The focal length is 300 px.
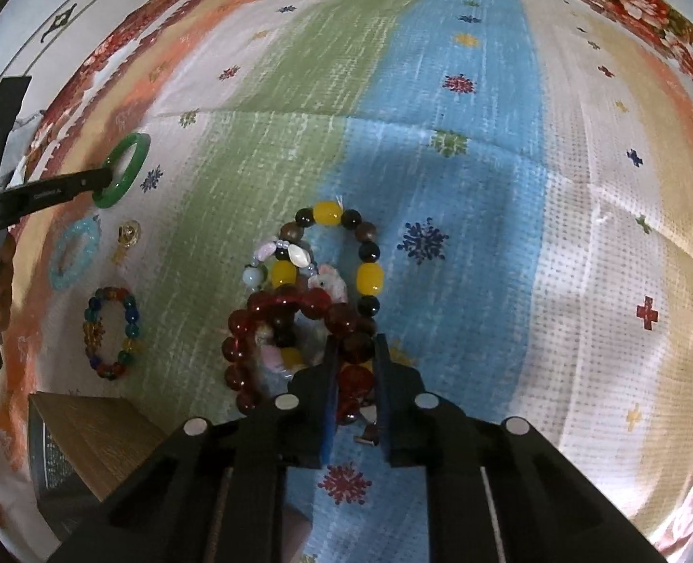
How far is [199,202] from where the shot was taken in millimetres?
163

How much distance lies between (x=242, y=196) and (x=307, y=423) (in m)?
0.131

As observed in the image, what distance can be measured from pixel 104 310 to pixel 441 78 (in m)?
0.282

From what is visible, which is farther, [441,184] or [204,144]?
[204,144]

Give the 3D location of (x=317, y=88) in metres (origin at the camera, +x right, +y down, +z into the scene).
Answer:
(-0.021, -0.131, 0.170)

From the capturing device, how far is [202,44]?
0.227 meters

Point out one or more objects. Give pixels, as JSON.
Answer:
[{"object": "red bead bracelet", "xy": [290, 333]}]

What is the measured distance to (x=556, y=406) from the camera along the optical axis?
0.102 m

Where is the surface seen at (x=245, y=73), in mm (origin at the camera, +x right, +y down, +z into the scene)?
(-86, -171, 191)

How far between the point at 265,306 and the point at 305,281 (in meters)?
0.022

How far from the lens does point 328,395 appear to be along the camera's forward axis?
82 millimetres

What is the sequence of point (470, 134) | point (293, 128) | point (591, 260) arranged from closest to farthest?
point (591, 260) → point (470, 134) → point (293, 128)

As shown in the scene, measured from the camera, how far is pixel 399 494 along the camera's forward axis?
0.104 meters

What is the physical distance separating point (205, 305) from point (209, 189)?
7.2cm

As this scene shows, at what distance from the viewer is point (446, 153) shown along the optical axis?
14.2 cm

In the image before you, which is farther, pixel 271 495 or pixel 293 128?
pixel 293 128

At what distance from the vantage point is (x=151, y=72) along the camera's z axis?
0.236 m

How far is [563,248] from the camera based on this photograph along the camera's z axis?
120mm
